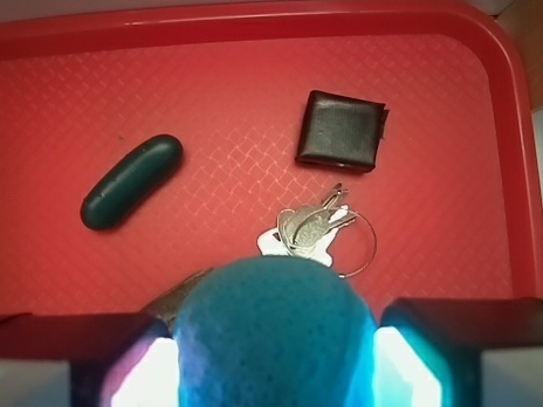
So how far away from us is the red tray at (20, 64) in this picture in centimeters? Tell me briefly.

Around 24.2 centimetres.

Compute the depth of the point at (317, 119) in camera coordinates. In centimeters, please. Tell me briefly.

Looks like 23.0 centimetres.

How far does the point at (330, 168) sit from the red tray at (20, 64) in centimeters? Tell me briefly.

The distance is about 21.7 centimetres.

How far is the point at (317, 119) located from the point at (33, 287) in centimeters? Tell me briefly.

Straight line: 20.7 centimetres.

From the camera, how far is the point at (74, 248) in centimeters? Tell me briefly.

I'd estimate 23.9 centimetres.

Work out how far the point at (27, 142) is from the camera's viewpoint. In centimeters, please. Tell me briefly.

24.0 centimetres, roughly.

What's the distance to the point at (446, 153) from the camera position in centimeters? Tell me briefly.

The depth is 25.9 centimetres.

